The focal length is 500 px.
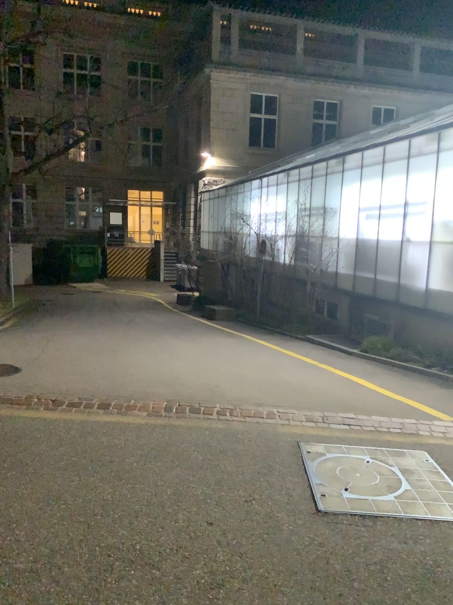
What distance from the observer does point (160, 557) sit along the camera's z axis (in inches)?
104

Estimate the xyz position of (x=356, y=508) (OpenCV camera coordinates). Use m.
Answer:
(0.85, 1.37, 3.24)

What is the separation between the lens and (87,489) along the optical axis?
3299 mm

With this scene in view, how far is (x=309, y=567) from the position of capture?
2.65 m

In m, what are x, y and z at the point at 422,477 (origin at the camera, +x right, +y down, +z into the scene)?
(1.47, 1.35, 3.73)

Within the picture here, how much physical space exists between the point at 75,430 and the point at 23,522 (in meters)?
1.37

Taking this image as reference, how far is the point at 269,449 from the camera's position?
4.12m

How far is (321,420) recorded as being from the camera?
477 centimetres

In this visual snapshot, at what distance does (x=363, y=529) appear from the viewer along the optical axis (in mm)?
3016

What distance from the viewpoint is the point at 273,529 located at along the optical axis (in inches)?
117

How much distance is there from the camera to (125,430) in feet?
14.2

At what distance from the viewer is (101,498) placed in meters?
3.20

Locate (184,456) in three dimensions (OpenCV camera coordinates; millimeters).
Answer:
(-324, 1247, 3904)

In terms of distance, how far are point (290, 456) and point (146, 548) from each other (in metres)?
1.60
